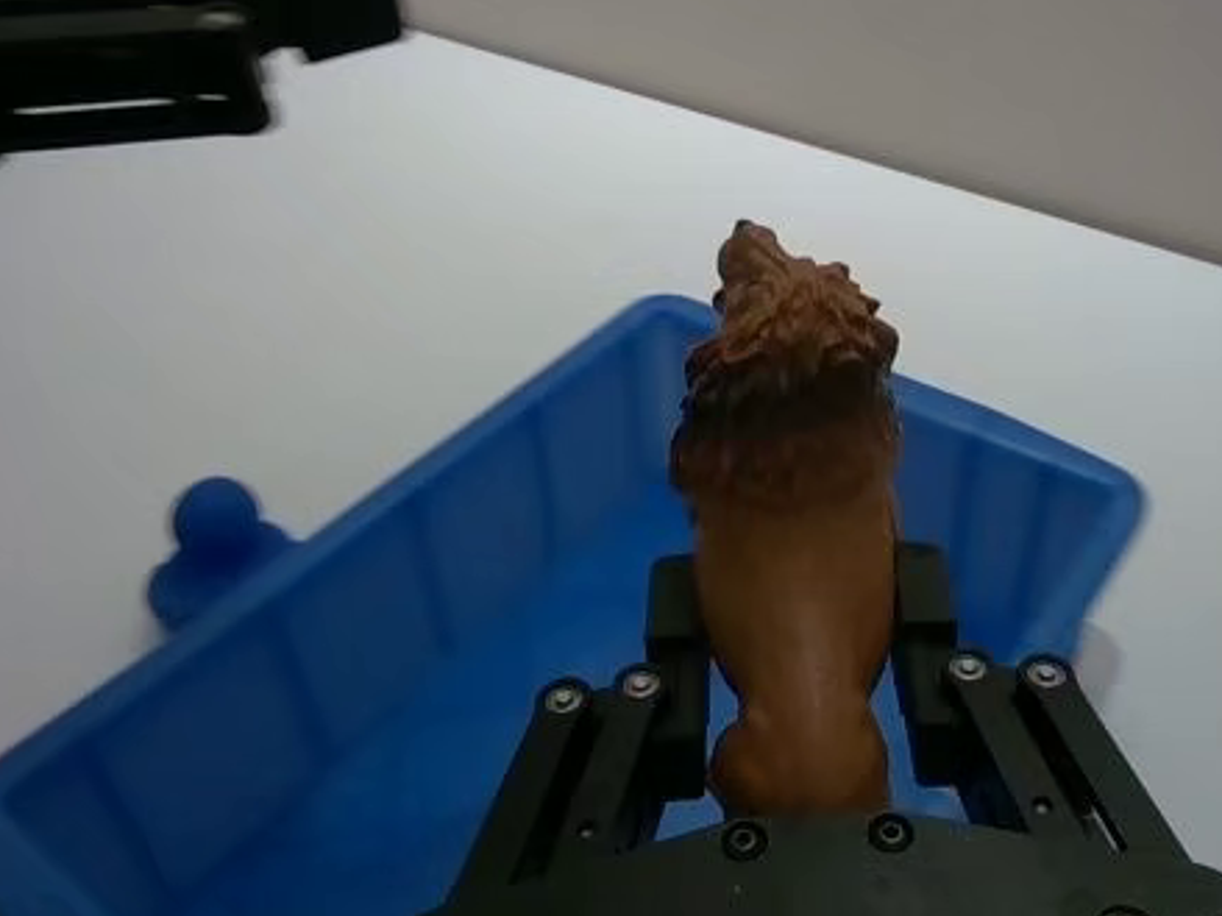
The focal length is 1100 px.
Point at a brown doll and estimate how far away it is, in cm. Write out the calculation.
Pixel: (786, 444)
Opposite edges: (694, 517), (894, 517)
Span in pixels = 894 - 694 = 200 px
Real span ≈ 2.9 cm
Depth = focal length × real span / span in pixels = 1100 × 2.9 / 200 = 15.9 cm
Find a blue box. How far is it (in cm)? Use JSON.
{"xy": [274, 792], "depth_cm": 28.9}
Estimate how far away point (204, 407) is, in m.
0.444
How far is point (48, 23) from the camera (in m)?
0.152
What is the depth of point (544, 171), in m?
0.601
